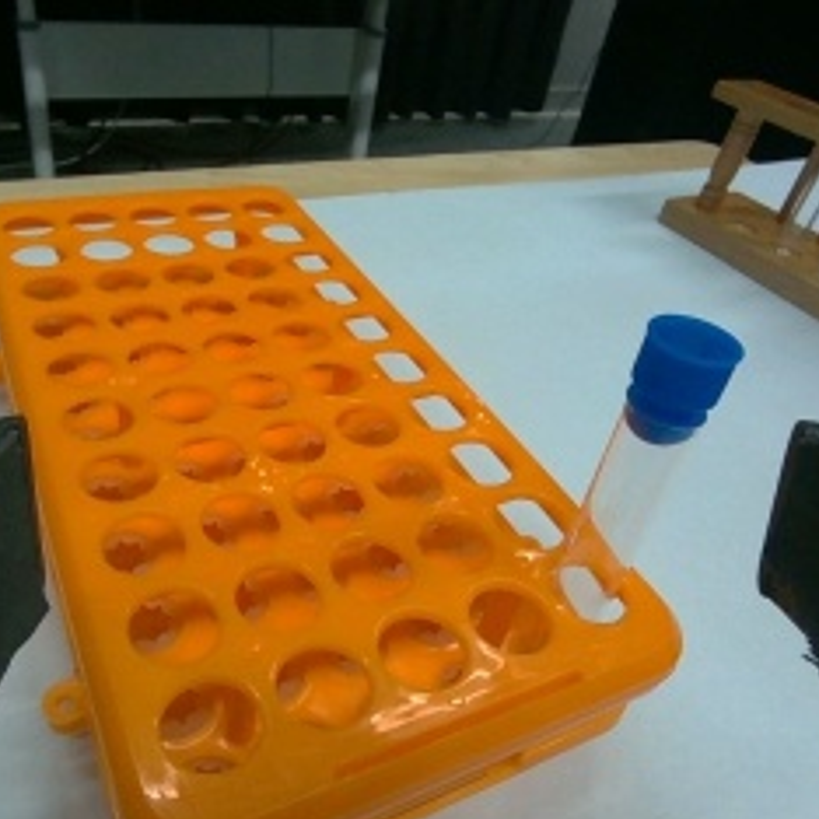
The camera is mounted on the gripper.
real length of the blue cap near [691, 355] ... 2.3 cm
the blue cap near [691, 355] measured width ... 1.5 cm
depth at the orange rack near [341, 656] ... 15.2 cm
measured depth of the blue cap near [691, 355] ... 12.7 cm
